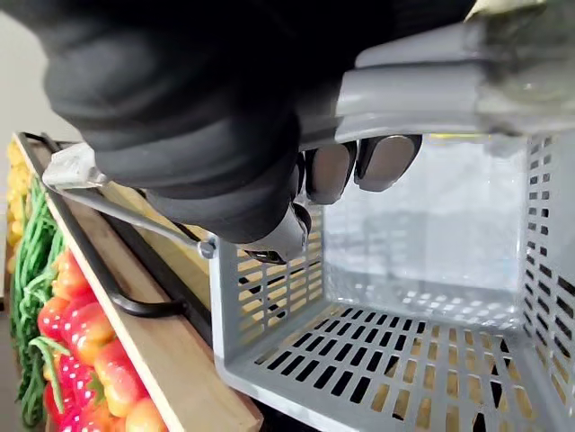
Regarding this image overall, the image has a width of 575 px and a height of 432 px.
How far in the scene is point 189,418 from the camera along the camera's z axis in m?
0.258

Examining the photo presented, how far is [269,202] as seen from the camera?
0.073 meters

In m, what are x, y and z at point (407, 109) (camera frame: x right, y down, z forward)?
(0.030, -0.028, 0.064)

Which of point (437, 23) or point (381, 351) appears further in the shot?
point (381, 351)

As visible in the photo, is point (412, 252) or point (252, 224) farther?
point (412, 252)

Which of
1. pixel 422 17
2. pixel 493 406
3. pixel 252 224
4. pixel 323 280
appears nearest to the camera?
pixel 422 17

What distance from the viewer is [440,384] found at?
223 mm

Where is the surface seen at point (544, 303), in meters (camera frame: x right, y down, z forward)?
(0.223, 0.065, 0.226)

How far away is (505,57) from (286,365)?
272 millimetres

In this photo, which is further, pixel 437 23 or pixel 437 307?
pixel 437 307

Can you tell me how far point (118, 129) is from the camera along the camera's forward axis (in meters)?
0.049

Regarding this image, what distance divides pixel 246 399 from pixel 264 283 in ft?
0.412

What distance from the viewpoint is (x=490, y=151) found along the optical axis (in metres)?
0.264

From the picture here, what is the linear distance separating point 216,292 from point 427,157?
26.4cm

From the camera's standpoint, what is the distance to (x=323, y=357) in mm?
265

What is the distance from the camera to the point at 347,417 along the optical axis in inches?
7.82

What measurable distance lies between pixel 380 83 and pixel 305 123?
0.77 inches

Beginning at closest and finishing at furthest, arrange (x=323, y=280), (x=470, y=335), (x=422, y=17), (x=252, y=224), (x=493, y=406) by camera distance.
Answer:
(x=422, y=17), (x=252, y=224), (x=493, y=406), (x=470, y=335), (x=323, y=280)

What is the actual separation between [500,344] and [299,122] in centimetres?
30.6

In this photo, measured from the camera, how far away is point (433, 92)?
0.060 m

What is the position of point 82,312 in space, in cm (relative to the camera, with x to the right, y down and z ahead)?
(-29.1, 12.7, 39.8)

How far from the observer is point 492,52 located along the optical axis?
5.3 cm

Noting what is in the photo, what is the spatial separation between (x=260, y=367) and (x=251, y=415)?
0.057 meters
